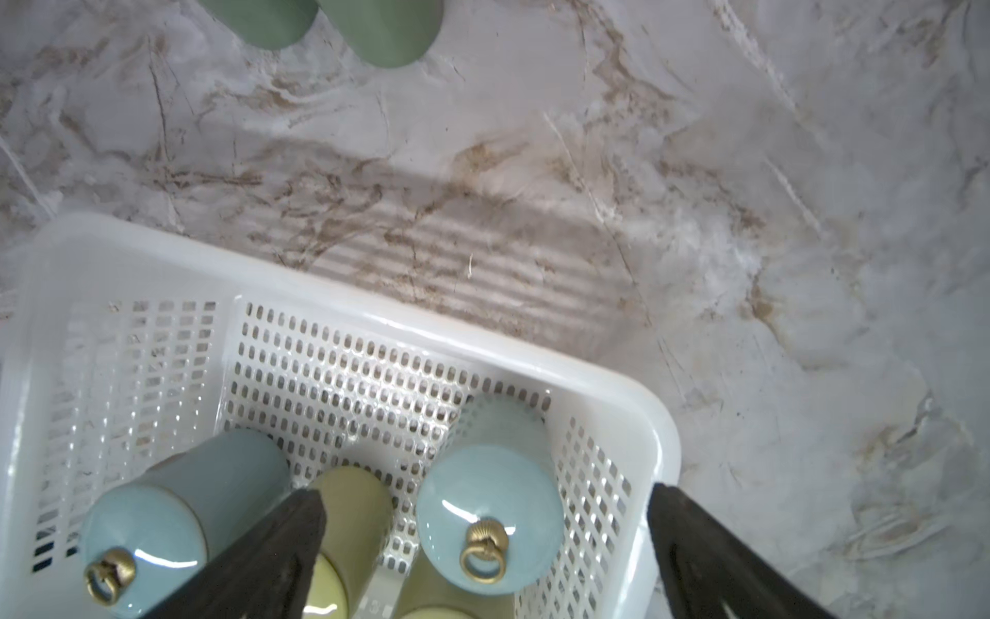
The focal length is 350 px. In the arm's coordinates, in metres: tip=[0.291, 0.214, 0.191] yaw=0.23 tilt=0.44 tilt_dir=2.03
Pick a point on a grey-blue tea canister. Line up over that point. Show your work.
Grey-blue tea canister: pixel (490, 510)
Going straight down, the gripper lands at: (513, 370)
Error right in the image ≈ -0.007 m
Error up in the image ≈ -0.049 m
Image right, in the arm's axes = (cos(yaw), sin(yaw)) = (cos(0.23), sin(0.23)) = (0.974, 0.228)
Image up, in the arm's axes = (-sin(yaw), cos(yaw)) = (-0.228, 0.974)
Move = error right · image right + error up · image up = -0.007 · (0.974, 0.228) + (-0.049) · (-0.228, 0.974) = (0.004, -0.049) m
Goal = tip + move = (0.291, 0.214) + (0.004, -0.049) = (0.295, 0.165) m
Distance to move = √(0.004² + (-0.049)²) = 0.049 m
Lined up before moving (within 0.02 m)? 0.049 ≥ 0.02, so no
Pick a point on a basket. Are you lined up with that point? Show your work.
Basket: pixel (173, 340)
Going straight down, the gripper lands at: (513, 370)
Error right in the image ≈ -0.240 m
Error up in the image ≈ 0.021 m
Image right, in the arm's axes = (cos(yaw), sin(yaw)) = (cos(0.23), sin(0.23)) = (0.974, 0.228)
Image up, in the arm's axes = (-sin(yaw), cos(yaw)) = (-0.228, 0.974)
Move = error right · image right + error up · image up = -0.240 · (0.974, 0.228) + 0.021 · (-0.228, 0.974) = (-0.239, -0.034) m
Goal = tip + move = (0.291, 0.214) + (-0.239, -0.034) = (0.052, 0.180) m
Distance to move = √((-0.239)² + (-0.034)²) = 0.241 m
Lined up (within 0.02 m)? 0.241 ≥ 0.02, so no
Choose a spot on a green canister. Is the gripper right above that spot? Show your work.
Green canister: pixel (390, 31)
Going straight down, the gripper lands at: (513, 370)
Error right in the image ≈ -0.080 m
Error up in the image ≈ 0.212 m
Image right, in the arm's axes = (cos(yaw), sin(yaw)) = (cos(0.23), sin(0.23)) = (0.974, 0.228)
Image up, in the arm's axes = (-sin(yaw), cos(yaw)) = (-0.228, 0.974)
Move = error right · image right + error up · image up = -0.080 · (0.974, 0.228) + 0.212 · (-0.228, 0.974) = (-0.126, 0.188) m
Goal = tip + move = (0.291, 0.214) + (-0.126, 0.188) = (0.165, 0.402) m
Distance to move = √((-0.126)² + 0.188²) = 0.226 m
Lined up (within 0.02 m)? 0.226 ≥ 0.02, so no
